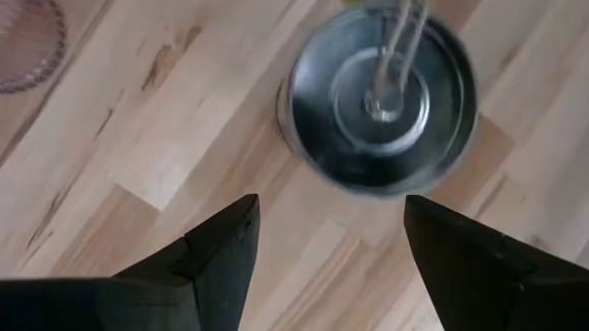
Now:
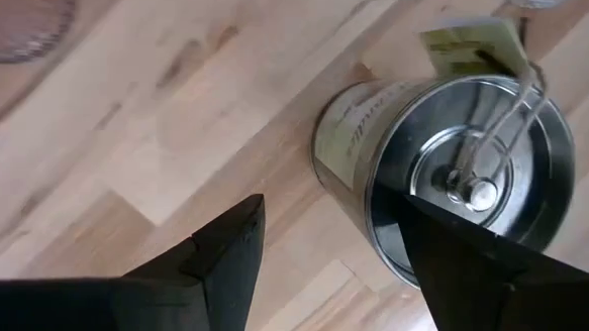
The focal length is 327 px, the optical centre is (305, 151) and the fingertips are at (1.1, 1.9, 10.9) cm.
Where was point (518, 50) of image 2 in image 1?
out of view
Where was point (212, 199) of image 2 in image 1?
[205, 180]
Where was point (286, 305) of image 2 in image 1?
[290, 269]
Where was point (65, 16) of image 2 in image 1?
[58, 44]
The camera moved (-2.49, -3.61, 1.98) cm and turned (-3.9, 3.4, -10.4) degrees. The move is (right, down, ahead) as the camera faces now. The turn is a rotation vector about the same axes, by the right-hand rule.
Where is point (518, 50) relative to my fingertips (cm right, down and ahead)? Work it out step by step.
In image 1: out of view, so can't triangulate
Depth ~ 9.5 cm
Right of the camera = (x - centre x) * depth / focal length = (518 - 305) * 9.5 / 327 = 6.2 cm
Down from the camera = (y - centre y) * depth / focal length = (50 - 151) * 9.5 / 327 = -2.9 cm
Offset = (right, down, depth) - fingertips = (6.2, -2.9, 9.5) - (1.1, 1.9, 10.9) = (5.1, -4.8, -1.4) cm
Between the fingers? no
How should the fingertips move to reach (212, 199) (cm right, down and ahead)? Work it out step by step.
In image 1: (205, 180)
Lens distortion: small
Corrected for the turn = (205, 180) rotated by (3.9, -3.4, 10.4) degrees = (182, 138)
Disparity in y = 138 - 199 = -61 px
Pixels from centre = 138 - 151 = -13 px
Depth = (focal length * move down - pixels from centre * move ahead) / disparity = (327 * (-3.61) - (-13) * 1.98) / (-61) = (-1180.47 - (-25.74)) / (-61) = -1154.73 / (-61) = 18.9 cm
Right of the camera = (x - centre x) * depth / focal length = (212 - 305) * 18.9 / 327 = -5.4 cm
Down from the camera = (y - centre y) * depth / focal length = (199 - 151) * 18.9 / 327 = 2.8 cm
Offset = (right, down, depth) - fingertips = (-5.4, 2.8, 18.9) - (1.1, 1.9, 10.9) = (-6.5, 0.9, 8.0) cm
Between the fingers? no
